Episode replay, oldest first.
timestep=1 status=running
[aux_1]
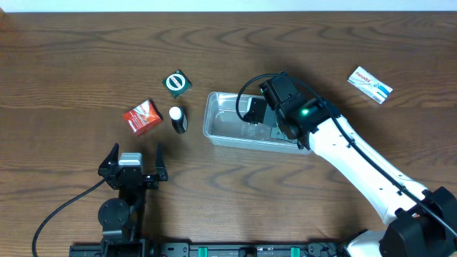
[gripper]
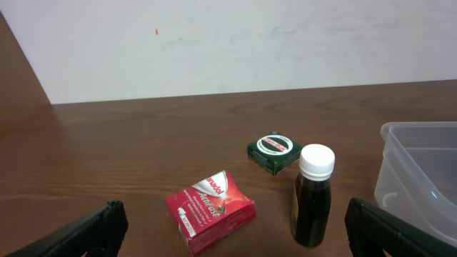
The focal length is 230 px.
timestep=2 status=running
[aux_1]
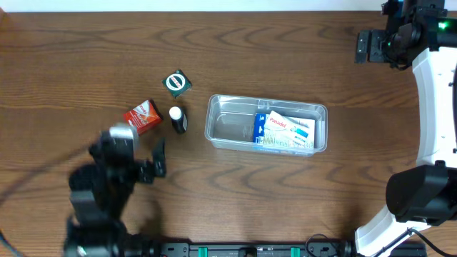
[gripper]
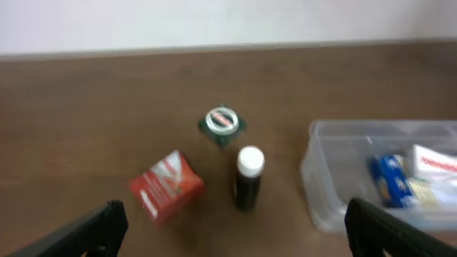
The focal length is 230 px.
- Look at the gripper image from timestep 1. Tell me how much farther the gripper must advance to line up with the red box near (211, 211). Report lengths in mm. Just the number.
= 121
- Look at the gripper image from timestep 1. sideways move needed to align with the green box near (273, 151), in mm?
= right 66
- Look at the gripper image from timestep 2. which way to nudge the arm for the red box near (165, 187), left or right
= left
